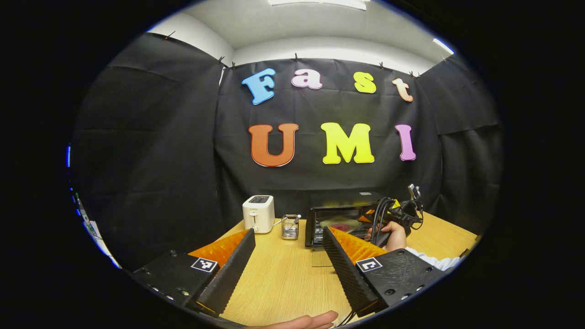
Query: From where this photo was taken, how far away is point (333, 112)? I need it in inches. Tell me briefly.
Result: The range from the camera to point (333, 112) is 33.2 inches.
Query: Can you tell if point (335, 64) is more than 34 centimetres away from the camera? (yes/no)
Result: yes
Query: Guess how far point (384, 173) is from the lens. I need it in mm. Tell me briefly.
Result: From the viewpoint of this photo, point (384, 173) is 782 millimetres away.
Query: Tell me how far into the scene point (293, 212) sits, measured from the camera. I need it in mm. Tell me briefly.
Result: In camera coordinates, point (293, 212) has a depth of 836 millimetres.
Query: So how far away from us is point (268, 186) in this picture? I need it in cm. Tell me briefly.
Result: Along the camera's viewing axis, point (268, 186) is 85.5 centimetres out.
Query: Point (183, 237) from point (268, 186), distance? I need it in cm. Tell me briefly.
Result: As the crow flies, point (183, 237) to point (268, 186) is 63.7 centimetres.
